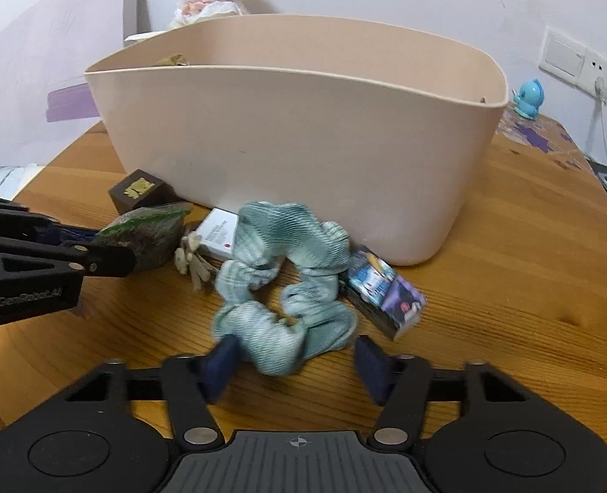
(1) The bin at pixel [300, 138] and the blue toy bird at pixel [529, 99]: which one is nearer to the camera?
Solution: The bin.
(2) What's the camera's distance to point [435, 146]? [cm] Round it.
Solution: It's 12 cm away.
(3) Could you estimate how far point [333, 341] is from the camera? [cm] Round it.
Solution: Point [333, 341] sits about 16 cm away.
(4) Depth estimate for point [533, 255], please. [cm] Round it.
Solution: Point [533, 255] sits about 21 cm away.
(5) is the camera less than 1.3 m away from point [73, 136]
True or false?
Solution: True.
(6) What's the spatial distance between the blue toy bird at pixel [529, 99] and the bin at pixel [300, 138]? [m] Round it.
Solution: The distance is about 0.48 m.
